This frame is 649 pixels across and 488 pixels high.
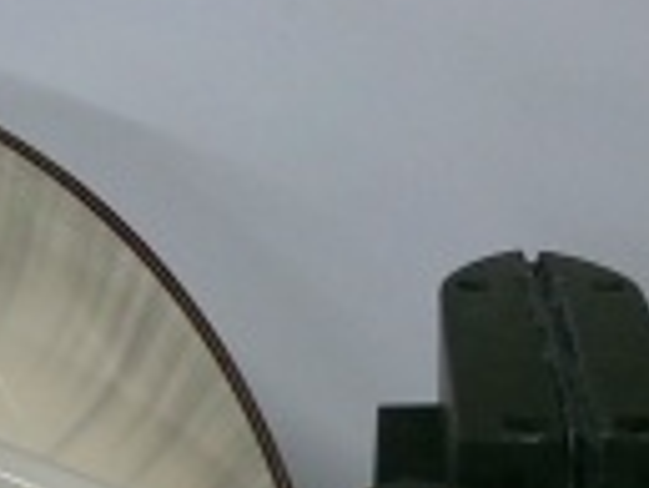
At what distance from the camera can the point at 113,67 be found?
18.0 centimetres

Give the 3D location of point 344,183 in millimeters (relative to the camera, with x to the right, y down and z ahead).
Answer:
(4, -9, 169)

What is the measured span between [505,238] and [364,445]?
38 mm

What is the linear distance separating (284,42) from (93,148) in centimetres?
3.5

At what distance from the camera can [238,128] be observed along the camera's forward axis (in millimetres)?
174

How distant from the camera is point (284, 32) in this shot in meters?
0.18

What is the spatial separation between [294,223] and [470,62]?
1.63 inches

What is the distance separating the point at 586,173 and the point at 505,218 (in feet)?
0.05

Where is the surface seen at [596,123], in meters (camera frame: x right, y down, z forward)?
(0.044, -0.019, 0.174)

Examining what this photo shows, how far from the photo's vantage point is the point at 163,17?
18.4cm

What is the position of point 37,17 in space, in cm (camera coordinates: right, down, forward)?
(-4.6, -3.7, 18.4)

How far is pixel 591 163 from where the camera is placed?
170mm

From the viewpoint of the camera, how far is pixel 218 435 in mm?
125

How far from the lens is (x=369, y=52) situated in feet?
0.59

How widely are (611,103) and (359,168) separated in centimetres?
4.3

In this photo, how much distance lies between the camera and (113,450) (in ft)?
0.43

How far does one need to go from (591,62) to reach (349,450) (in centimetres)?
7.7

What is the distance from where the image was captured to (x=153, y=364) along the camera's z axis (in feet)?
0.43
